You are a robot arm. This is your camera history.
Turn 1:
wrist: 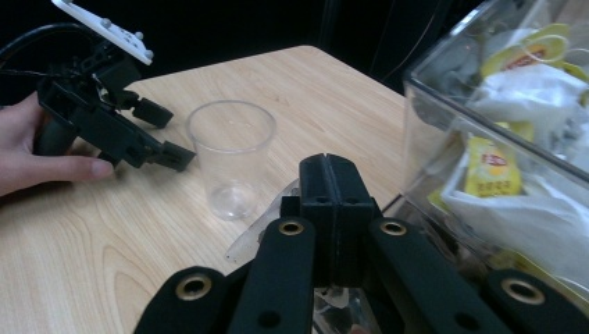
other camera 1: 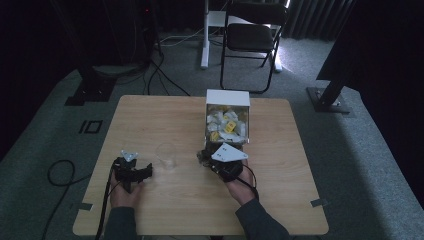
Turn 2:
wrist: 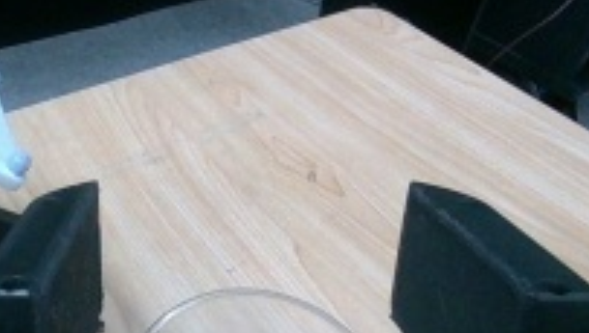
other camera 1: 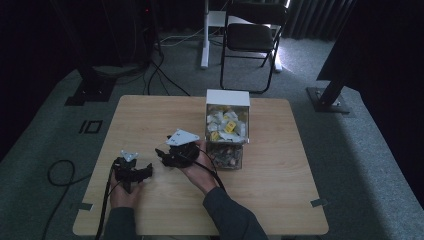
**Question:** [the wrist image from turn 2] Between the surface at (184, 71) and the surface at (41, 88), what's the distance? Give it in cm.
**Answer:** 103.0 centimetres

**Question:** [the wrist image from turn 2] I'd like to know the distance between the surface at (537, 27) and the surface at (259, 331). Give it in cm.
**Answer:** 143.3 centimetres

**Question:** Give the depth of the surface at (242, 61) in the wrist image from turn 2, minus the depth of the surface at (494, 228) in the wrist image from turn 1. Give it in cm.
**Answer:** 35.1 centimetres

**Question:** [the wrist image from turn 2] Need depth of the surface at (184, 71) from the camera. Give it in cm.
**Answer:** 43.7 centimetres

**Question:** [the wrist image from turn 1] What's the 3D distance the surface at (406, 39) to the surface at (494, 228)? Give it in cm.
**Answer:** 151.9 centimetres

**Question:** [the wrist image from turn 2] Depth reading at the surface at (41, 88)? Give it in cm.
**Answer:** 134.1 centimetres

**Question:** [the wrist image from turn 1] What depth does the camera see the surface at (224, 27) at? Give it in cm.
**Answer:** 139.1 centimetres

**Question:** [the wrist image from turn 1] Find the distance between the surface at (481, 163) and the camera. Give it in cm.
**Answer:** 11.6 centimetres

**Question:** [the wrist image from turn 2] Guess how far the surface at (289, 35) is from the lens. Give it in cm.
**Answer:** 49.8 centimetres

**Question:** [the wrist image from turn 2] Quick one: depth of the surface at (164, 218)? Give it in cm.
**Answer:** 32.8 centimetres

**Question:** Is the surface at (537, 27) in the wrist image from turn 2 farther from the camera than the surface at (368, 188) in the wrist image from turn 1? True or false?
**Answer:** true

